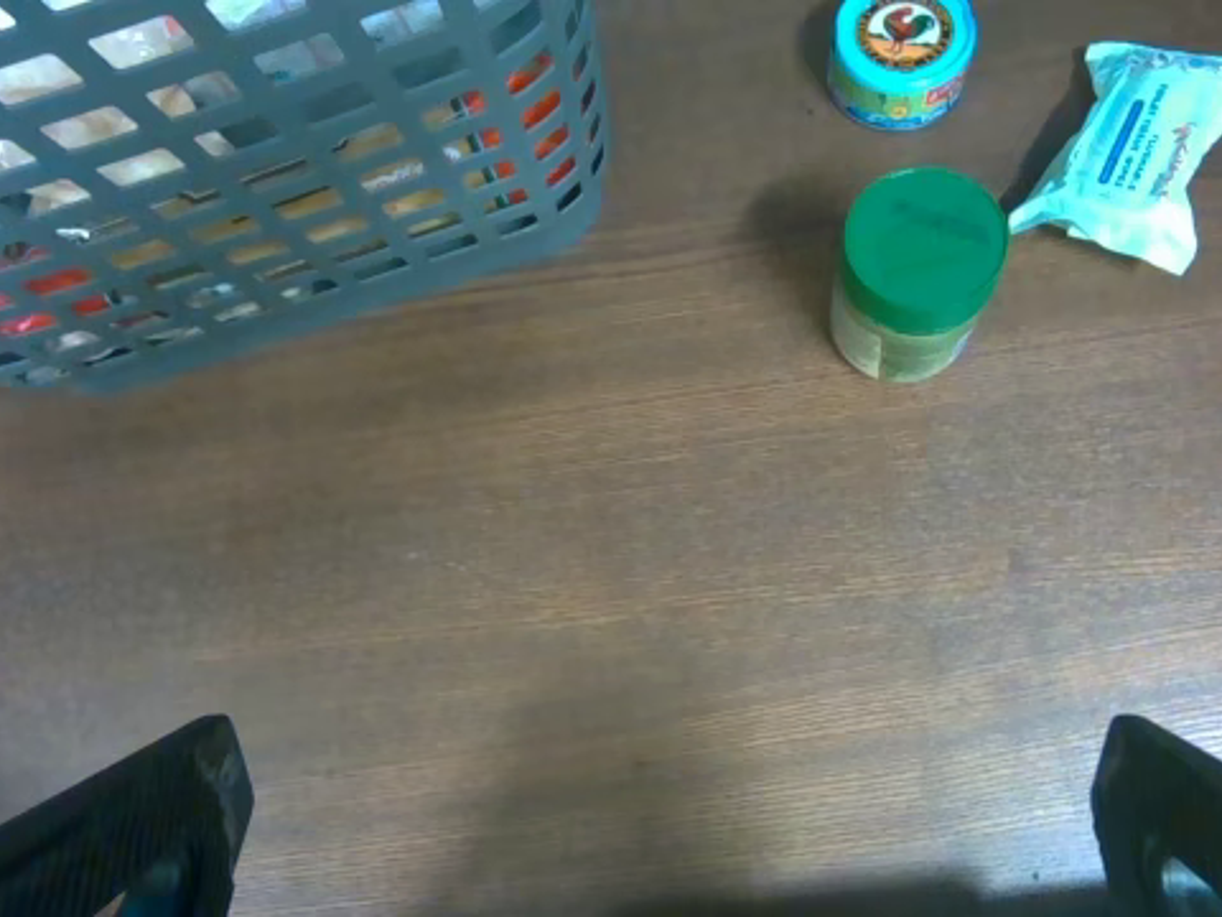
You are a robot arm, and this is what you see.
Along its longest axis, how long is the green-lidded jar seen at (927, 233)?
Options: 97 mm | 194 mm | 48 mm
97 mm
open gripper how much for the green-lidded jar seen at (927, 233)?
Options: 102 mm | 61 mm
61 mm
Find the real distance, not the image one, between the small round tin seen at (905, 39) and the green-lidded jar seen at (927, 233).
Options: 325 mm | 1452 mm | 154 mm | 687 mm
154 mm
